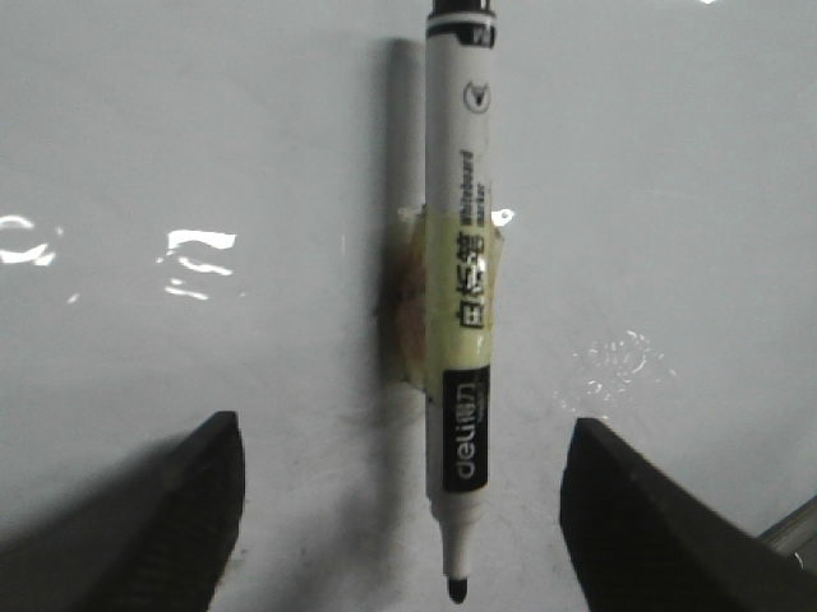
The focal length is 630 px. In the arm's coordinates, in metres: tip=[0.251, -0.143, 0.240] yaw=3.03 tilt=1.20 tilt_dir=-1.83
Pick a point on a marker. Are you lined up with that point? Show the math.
Marker: at (464, 318)
Spot straight below the gripper: (323, 568)
Gap right in the image ≈ 0.008 m
Gap up in the image ≈ 0.029 m
Image right, in the arm's axes = (cos(yaw), sin(yaw)) = (cos(3.03), sin(3.03)) = (-0.994, 0.111)
Image up, in the arm's axes = (-sin(yaw), cos(yaw)) = (-0.111, -0.994)
Move = gap right · image right + gap up · image up = 0.008 · (-0.994, 0.111) + 0.029 · (-0.111, -0.994) = (-0.011, -0.028) m
Target = tip + move = (0.251, -0.143) + (-0.011, -0.028) = (0.240, -0.171) m
Distance to move = √((-0.011)² + (-0.028)²) = 0.030 m
Lined up (within 0.02 m)? 0.030 ≥ 0.02, so no
